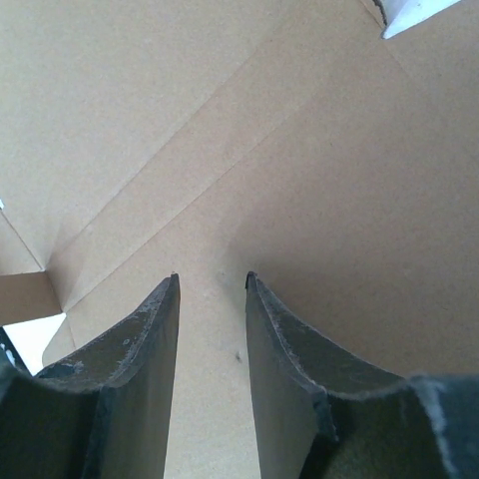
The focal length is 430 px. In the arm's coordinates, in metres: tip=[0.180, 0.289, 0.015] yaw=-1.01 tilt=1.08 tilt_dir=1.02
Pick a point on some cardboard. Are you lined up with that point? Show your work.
Cardboard: at (212, 142)
Going straight down, the gripper lands at: (235, 285)
Gap right in the image ≈ -0.010 m
Gap up in the image ≈ 0.054 m
Image right, in the arm's axes = (cos(yaw), sin(yaw)) = (cos(-1.01), sin(-1.01)) = (0.532, -0.847)
Image up, in the arm's axes = (-sin(yaw), cos(yaw)) = (0.847, 0.532)
Move = gap right · image right + gap up · image up = -0.010 · (0.532, -0.847) + 0.054 · (0.847, 0.532) = (0.040, 0.037) m
New position = tip + move = (0.180, 0.289) + (0.040, 0.037) = (0.220, 0.326) m
Length of the move = √(0.040² + 0.037²) = 0.054 m
Lined up (within 0.02 m)? 0.054 ≥ 0.02, so no
